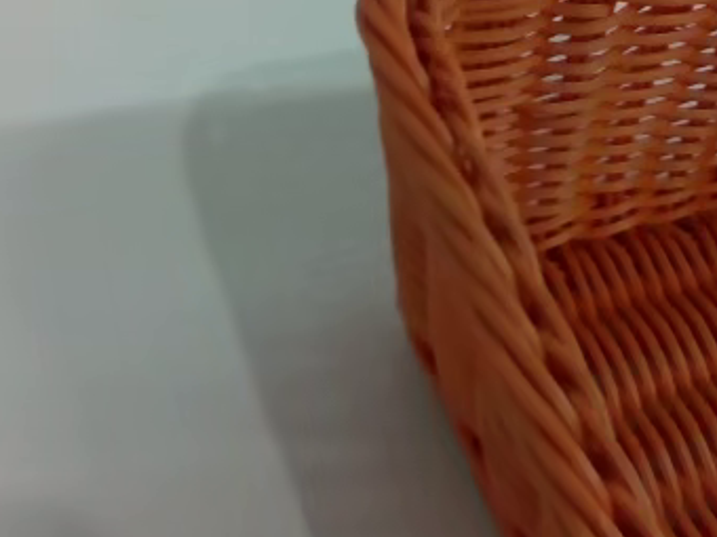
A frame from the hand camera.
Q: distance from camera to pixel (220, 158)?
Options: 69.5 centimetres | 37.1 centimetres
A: 37.1 centimetres
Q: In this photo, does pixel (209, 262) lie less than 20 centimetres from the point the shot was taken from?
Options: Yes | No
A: No
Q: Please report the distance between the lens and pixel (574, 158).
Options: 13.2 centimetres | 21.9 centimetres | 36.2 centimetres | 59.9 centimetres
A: 36.2 centimetres
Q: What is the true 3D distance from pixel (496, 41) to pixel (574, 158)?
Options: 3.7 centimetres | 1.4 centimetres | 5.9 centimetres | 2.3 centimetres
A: 5.9 centimetres
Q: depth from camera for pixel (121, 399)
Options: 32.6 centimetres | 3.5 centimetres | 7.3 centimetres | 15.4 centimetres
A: 32.6 centimetres
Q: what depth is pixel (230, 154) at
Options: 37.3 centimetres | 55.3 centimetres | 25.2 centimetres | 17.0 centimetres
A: 37.3 centimetres
